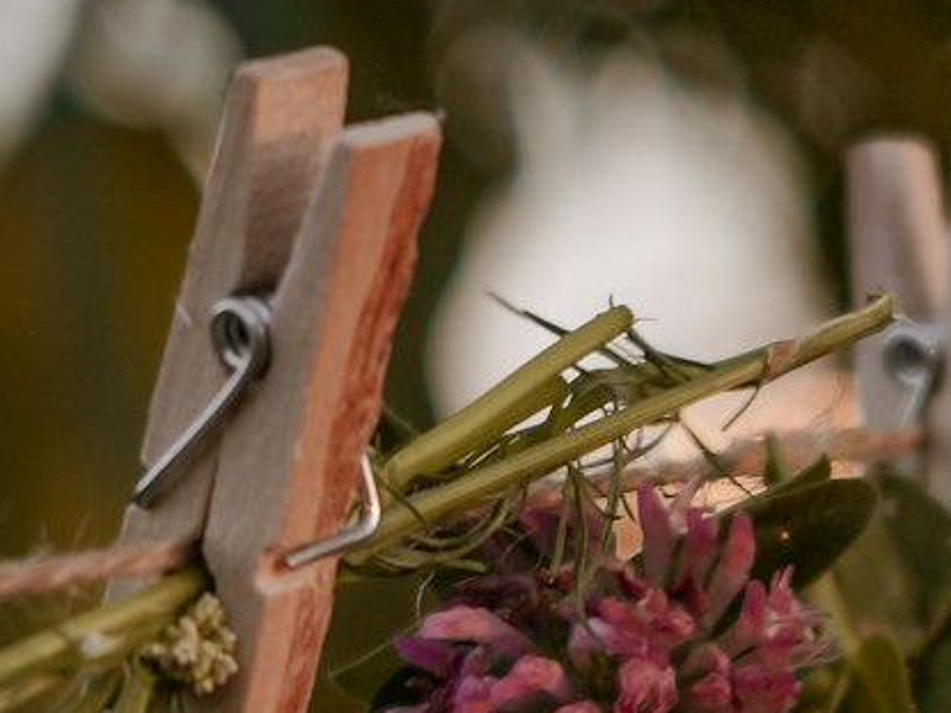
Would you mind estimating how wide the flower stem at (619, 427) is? Best guess: 0.2 cm.
